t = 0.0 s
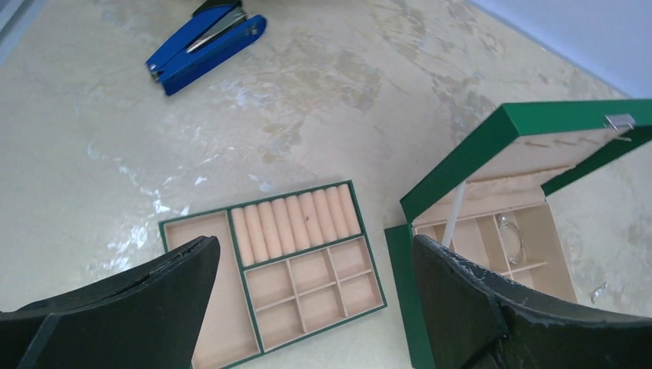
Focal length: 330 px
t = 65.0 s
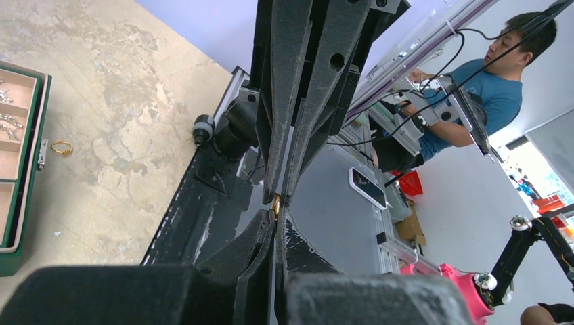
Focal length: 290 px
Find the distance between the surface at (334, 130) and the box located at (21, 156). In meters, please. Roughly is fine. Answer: 0.32 meters
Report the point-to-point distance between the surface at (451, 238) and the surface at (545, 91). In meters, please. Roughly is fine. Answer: 1.38 meters
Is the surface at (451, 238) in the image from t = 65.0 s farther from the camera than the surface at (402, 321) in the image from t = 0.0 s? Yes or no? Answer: yes
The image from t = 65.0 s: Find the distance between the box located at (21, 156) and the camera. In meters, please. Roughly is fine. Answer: 0.29 meters
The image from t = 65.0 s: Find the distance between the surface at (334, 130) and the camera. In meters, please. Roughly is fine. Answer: 0.21 meters
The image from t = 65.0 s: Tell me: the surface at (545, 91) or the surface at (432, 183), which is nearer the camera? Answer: the surface at (545, 91)
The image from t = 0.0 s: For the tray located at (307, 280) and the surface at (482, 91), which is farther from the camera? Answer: the surface at (482, 91)
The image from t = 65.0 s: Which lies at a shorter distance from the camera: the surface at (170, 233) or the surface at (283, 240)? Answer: the surface at (283, 240)
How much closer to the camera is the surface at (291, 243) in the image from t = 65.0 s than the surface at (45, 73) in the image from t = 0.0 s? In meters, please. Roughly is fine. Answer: 0.25 meters
